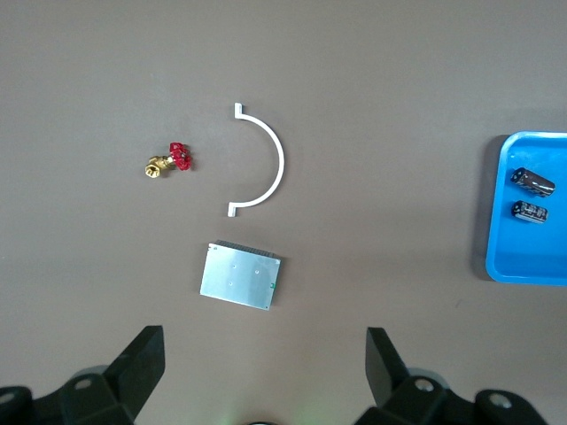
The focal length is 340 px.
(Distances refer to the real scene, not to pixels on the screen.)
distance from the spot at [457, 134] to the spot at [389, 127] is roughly 12 cm
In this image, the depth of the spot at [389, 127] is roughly 60 cm.
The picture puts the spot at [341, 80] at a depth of 59 cm.
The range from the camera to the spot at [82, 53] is 60 cm.
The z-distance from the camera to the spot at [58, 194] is 64 cm.
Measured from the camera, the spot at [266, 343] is 67 cm away.
